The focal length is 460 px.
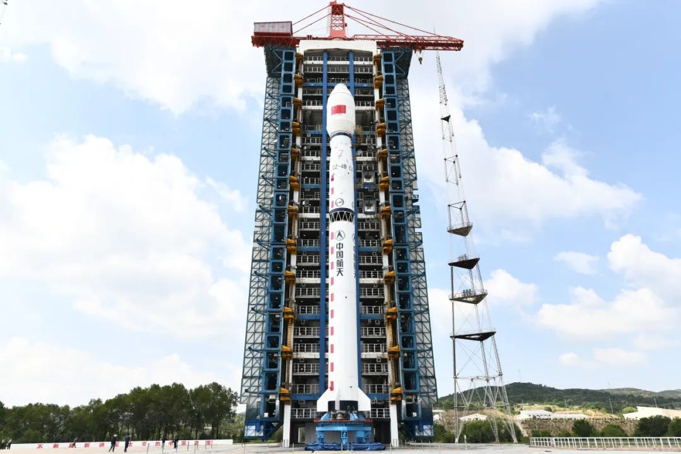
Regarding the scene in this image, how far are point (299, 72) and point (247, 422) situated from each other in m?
45.4

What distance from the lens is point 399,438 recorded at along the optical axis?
49750 millimetres

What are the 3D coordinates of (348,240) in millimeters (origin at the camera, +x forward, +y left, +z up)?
(42938, -737, -1267)

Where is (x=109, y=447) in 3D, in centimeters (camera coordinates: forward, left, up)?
(4753, 2391, -2280)

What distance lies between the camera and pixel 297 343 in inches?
2026

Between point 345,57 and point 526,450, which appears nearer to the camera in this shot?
point 526,450

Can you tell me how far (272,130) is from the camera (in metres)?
64.5

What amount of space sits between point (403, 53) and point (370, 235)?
28625 millimetres

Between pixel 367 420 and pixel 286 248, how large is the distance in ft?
73.8

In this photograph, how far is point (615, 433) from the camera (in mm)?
62312

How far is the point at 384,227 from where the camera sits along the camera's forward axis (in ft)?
181

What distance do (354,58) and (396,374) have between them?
1734 inches

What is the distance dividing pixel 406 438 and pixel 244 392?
1925 centimetres

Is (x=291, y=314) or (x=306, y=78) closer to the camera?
(x=291, y=314)

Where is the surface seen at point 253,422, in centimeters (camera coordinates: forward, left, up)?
(4772, 907, -2027)

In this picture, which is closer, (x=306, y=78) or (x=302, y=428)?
(x=302, y=428)

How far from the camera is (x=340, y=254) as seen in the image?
42.2 m

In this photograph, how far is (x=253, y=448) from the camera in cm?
4791

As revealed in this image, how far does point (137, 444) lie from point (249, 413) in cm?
1448

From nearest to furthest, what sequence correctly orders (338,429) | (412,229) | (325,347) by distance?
(338,429)
(325,347)
(412,229)

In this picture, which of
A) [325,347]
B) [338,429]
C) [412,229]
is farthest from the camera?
[412,229]

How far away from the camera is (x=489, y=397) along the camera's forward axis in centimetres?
5150

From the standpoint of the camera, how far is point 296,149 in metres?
59.2
